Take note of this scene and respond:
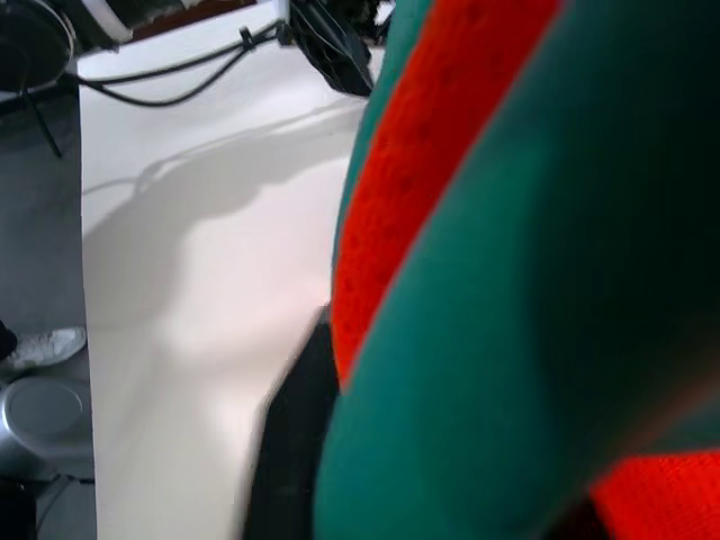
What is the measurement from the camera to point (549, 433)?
54mm

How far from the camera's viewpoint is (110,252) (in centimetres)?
33.6

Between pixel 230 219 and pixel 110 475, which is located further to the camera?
pixel 230 219

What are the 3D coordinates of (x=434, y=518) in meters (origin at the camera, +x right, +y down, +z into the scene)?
(0.011, 0.033, 0.058)

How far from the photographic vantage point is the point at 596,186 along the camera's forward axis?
4.8 cm

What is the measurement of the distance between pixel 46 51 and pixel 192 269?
16.9 cm

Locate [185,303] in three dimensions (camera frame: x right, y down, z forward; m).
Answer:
(-0.110, 0.021, 0.292)

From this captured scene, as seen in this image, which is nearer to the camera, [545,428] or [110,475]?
[545,428]

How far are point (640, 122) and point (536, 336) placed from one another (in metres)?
0.026

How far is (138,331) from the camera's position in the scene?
285 mm

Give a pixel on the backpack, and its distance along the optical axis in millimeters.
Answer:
[540, 281], 51 millimeters

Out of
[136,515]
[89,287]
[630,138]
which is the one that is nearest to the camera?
[630,138]

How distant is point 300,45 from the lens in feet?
0.756

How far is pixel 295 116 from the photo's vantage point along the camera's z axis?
0.417 metres

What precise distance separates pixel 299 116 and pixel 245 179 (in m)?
0.093

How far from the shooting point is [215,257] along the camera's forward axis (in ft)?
1.032

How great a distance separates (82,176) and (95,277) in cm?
13.8

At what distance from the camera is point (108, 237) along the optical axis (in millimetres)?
347
